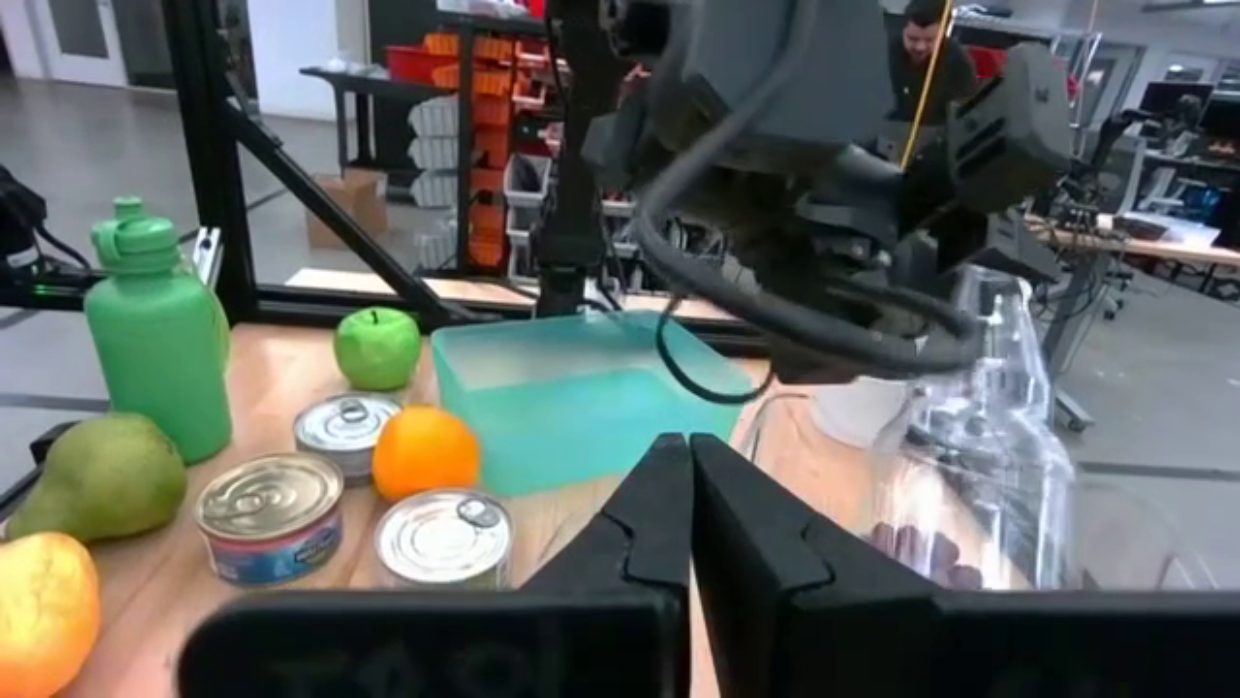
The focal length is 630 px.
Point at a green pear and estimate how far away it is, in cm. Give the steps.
Position in the image: (109, 487)
Edge pixels: (84, 422), (102, 538)
Apparent size = √((102 − 84)² + (538 − 422)²) = 117 px
True size ≈ 7.4 cm
Depth = focal length × true size / apparent size = 630 × 7.4 / 117 = 39.8 cm
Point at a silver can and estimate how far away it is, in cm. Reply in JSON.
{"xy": [338, 425], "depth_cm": 49.7}
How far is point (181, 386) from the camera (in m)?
0.453
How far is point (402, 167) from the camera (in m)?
3.430
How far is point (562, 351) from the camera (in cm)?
66.9
